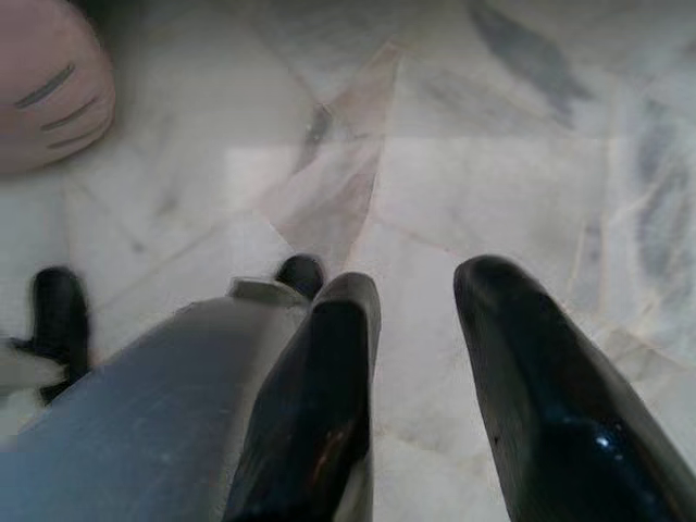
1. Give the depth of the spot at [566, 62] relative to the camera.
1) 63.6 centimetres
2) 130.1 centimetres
1
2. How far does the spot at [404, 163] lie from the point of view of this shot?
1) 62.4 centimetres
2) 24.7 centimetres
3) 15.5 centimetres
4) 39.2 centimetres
1
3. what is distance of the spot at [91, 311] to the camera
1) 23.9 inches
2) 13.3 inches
1
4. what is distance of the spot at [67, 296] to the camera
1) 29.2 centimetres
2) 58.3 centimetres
2
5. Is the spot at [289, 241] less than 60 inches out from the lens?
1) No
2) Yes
2
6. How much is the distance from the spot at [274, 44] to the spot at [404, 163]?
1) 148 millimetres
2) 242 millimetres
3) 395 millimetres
2
